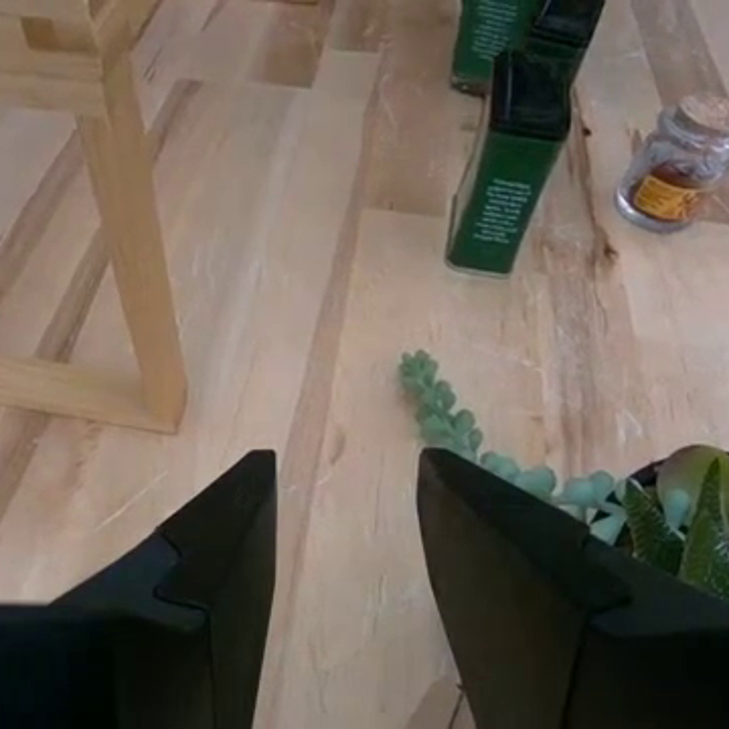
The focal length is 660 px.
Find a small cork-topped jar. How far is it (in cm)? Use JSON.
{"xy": [695, 144], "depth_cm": 30.7}
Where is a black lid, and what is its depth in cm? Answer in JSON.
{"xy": [533, 79], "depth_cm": 27.8}
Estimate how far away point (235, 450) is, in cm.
26.6
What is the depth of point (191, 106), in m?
0.411
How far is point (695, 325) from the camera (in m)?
0.305
